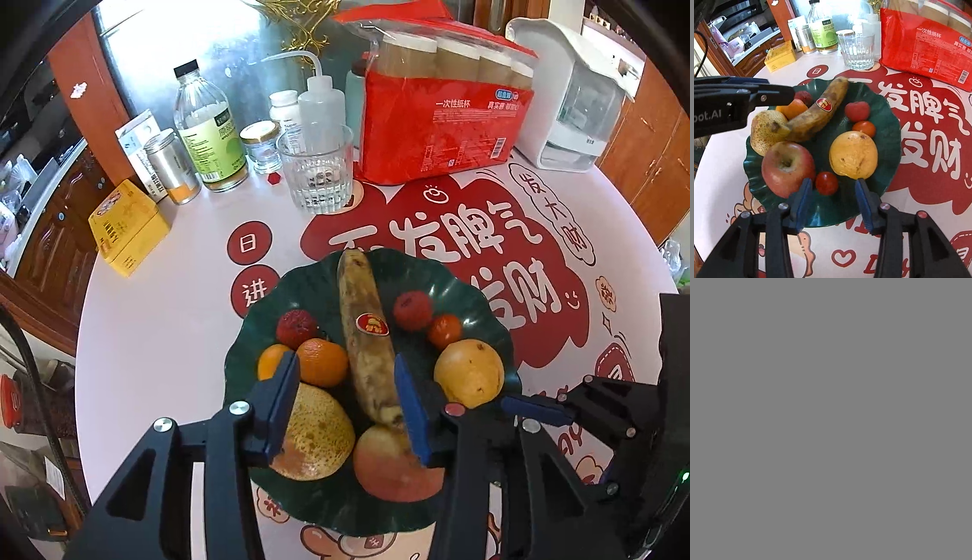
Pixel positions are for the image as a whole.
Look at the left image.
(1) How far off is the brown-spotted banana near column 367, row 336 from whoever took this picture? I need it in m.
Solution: 0.187 metres
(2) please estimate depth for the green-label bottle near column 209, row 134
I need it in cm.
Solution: 24.9 centimetres
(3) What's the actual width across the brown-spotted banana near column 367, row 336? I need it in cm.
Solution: 3.3 centimetres
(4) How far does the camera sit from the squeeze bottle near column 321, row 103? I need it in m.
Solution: 0.267 metres
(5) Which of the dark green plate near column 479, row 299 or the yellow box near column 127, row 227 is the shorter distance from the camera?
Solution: the dark green plate
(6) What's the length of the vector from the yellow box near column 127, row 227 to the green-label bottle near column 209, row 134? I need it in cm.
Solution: 16.1 centimetres
